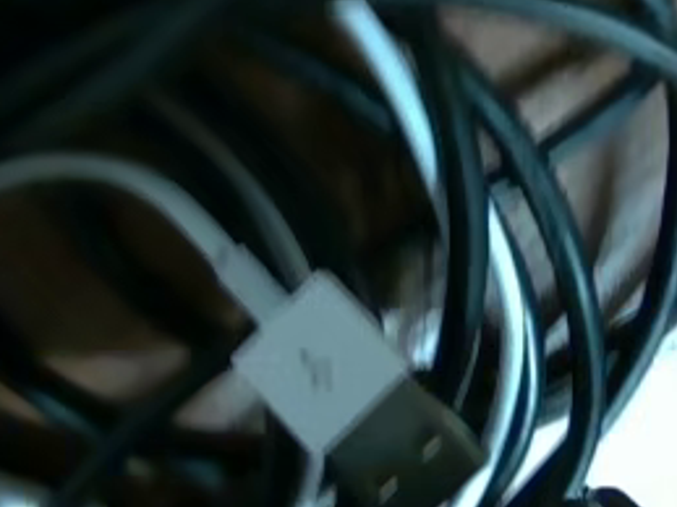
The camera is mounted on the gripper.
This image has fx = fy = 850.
range to the point at <620, 296> = 0.127 metres
range to the point at <273, 50> = 0.100 metres
range to the point at <450, 267> = 0.103 metres
range to the point at <346, 1> = 0.092 metres
range to the point at <142, 126> = 0.100 metres
range to the point at <262, 497> = 0.115 metres
the point at <48, 307> z-depth = 0.120 metres
